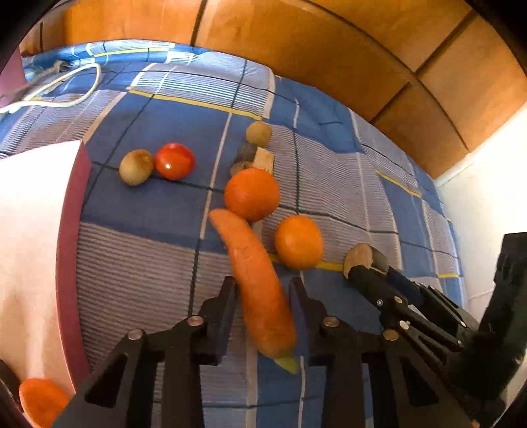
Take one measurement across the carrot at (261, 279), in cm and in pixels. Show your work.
Physical span ~ 2.3 cm
Endpoints: (239, 287), (276, 274)
Apparent span = sqrt((276 - 239)**2 + (287 - 274)**2) = 39 px
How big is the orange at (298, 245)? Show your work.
Physical span ~ 3.8 cm
Endpoints: (298, 215), (298, 269)
Apparent span = 269 - 215 = 54 px
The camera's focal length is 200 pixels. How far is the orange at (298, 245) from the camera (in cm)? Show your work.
Distance from the camera = focal length * physical span / apparent span = 200 * 3.8 / 54 = 14.1 cm
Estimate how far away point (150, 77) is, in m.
0.168
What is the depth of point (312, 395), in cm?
11.0
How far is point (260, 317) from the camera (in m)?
0.103
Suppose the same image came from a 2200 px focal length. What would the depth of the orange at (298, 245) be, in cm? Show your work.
Distance from the camera = focal length * physical span / apparent span = 2200 * 3.8 / 54 = 154.8 cm
